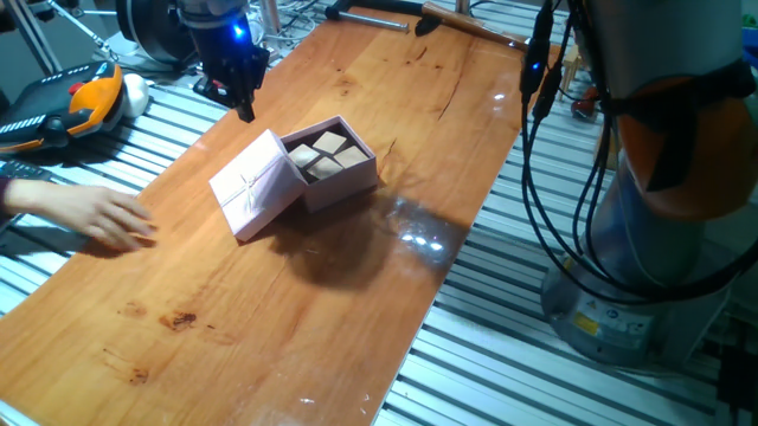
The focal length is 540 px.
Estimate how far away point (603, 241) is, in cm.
68.3
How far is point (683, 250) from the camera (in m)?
0.65
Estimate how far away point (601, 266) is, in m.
0.69
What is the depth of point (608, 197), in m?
0.69
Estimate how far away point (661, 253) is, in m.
0.65
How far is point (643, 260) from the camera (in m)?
0.65
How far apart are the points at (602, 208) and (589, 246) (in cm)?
5.1
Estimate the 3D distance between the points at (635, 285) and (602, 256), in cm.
5.1
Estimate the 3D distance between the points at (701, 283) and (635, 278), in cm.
8.8
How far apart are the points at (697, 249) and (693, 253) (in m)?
0.007
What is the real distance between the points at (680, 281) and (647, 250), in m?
0.05
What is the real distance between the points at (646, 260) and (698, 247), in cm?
6.3
